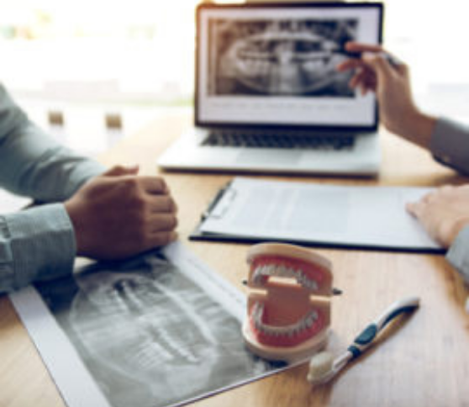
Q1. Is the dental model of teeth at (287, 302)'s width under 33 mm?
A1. nope

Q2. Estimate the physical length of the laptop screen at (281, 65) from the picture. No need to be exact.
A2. 305 mm

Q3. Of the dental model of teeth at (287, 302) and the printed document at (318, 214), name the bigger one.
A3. the printed document

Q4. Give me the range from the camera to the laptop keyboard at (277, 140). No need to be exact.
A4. 1468 mm

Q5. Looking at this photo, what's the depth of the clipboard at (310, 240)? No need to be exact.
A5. 1084 mm

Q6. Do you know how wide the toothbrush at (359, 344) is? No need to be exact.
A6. 14 mm

